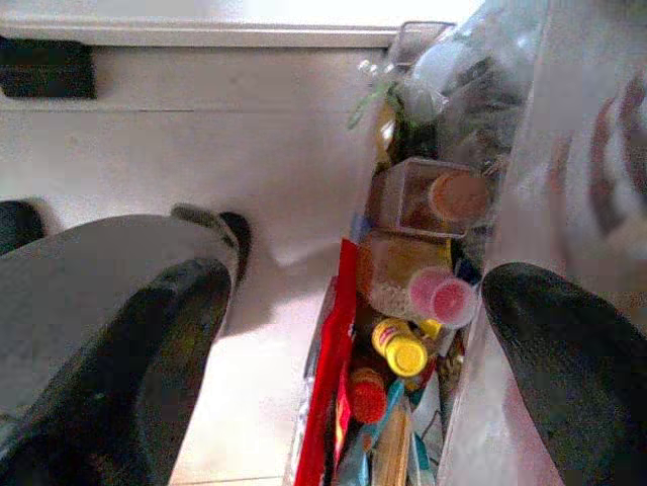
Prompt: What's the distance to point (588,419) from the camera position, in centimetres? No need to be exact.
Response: 7 centimetres from the camera.

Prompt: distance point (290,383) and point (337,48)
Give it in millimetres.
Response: Looks like 526 millimetres.

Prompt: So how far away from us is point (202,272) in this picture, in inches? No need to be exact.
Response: Somewhere near 3 inches.

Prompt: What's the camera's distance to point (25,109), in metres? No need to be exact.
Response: 0.57 metres, roughly.

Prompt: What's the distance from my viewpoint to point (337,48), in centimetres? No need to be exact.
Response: Looks like 61 centimetres.

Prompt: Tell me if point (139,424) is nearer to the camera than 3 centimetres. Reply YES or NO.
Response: NO.

